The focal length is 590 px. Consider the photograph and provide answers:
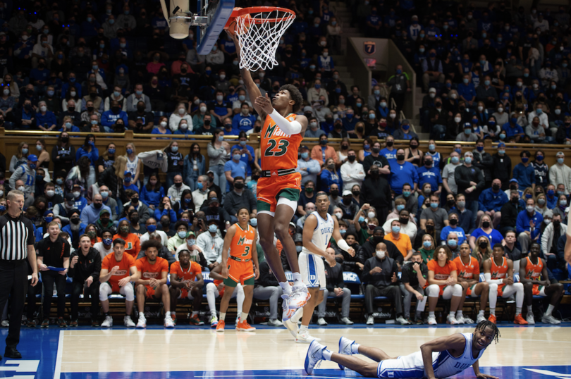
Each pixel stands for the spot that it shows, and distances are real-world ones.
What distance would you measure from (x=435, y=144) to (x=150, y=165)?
7293mm

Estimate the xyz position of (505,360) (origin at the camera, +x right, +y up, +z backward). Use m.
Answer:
(2.77, -2.16, -7.48)

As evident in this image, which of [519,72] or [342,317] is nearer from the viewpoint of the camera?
[342,317]

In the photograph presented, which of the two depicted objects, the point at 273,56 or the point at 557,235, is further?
the point at 557,235

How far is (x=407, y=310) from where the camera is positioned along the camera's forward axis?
11.3 m

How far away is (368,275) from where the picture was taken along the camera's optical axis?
37.2 ft

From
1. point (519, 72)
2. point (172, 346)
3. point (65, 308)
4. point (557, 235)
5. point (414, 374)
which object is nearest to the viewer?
point (414, 374)

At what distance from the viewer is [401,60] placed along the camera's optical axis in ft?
64.3

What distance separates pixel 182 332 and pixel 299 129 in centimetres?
517

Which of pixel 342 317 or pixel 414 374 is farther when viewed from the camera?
pixel 342 317

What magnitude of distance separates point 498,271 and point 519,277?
48 cm

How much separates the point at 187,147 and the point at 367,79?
24.0 ft

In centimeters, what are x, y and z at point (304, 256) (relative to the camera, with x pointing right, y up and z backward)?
(28, -102, -897)

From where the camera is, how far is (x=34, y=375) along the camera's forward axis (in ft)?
20.2

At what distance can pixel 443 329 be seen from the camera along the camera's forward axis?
415 inches

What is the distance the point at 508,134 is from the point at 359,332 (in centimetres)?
933

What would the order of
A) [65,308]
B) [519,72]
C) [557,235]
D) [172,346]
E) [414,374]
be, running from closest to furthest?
[414,374], [172,346], [65,308], [557,235], [519,72]

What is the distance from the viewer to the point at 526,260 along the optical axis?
12.2m

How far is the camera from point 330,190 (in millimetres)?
13227

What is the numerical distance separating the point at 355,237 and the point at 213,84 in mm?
6514

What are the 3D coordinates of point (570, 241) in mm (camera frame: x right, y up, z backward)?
(2308, -425, -4793)

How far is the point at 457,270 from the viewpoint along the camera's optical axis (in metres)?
11.8

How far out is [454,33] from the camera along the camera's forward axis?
67.8 ft
